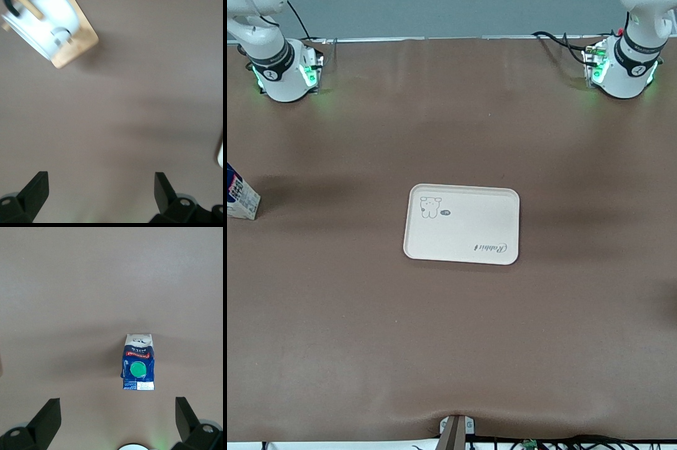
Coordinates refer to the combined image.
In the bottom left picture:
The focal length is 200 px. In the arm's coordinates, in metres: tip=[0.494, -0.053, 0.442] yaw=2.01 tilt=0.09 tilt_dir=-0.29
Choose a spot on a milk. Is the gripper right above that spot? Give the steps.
Milk: pixel (138, 362)
Spot straight below the gripper: (133, 322)
Offset right in the image ≈ 0.016 m
Offset up in the image ≈ -0.058 m
Image right, in the arm's axes = (cos(yaw), sin(yaw)) = (cos(2.01), sin(2.01)) = (-0.425, 0.905)
Image up, in the arm's axes = (-sin(yaw), cos(yaw)) = (-0.905, -0.425)
Move = offset right * image right + offset up * image up = 0.016 * (-0.425, 0.905) + (-0.058) * (-0.905, -0.425) = (0.046, 0.039) m
New position = tip + move = (0.494, -0.053) + (0.046, 0.039) = (0.540, -0.014) m
Distance to move = sqrt(0.046^2 + 0.039^2) = 0.060 m
Lined up (within 0.02 m)? 0.060 >= 0.02, so no
